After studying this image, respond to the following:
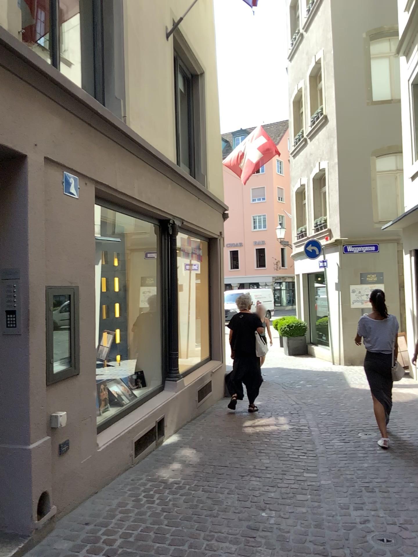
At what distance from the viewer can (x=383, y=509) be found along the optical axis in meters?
3.26

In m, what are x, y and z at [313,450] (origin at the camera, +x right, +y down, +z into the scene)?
(1.04, 1.74, 4.64)

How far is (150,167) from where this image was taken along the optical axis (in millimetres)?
4707

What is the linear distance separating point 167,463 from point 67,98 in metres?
3.18

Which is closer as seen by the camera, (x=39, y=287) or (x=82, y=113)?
(x=39, y=287)

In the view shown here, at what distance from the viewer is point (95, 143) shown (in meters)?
3.67

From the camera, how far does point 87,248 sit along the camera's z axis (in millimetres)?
3615

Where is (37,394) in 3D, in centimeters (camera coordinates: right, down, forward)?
(-107, 73, 287)

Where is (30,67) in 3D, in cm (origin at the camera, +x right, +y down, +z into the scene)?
(-108, -127, 280)

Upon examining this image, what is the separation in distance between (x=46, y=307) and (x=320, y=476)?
267 cm

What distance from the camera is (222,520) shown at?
10.2 ft

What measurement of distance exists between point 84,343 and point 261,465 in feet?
6.51

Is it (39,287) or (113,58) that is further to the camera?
(113,58)

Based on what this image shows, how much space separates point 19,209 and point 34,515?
1858mm

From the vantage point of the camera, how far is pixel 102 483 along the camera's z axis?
12.2 ft

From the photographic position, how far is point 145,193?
4.56 meters

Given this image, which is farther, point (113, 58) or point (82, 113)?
point (113, 58)

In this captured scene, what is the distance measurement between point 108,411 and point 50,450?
1.44 m

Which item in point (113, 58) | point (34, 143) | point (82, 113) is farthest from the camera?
point (113, 58)

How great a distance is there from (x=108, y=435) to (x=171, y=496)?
0.74 meters

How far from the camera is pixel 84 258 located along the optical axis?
358 centimetres

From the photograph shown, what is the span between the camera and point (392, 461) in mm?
4254

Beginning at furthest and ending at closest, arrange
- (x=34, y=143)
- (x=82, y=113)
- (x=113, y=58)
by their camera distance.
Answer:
1. (x=113, y=58)
2. (x=82, y=113)
3. (x=34, y=143)
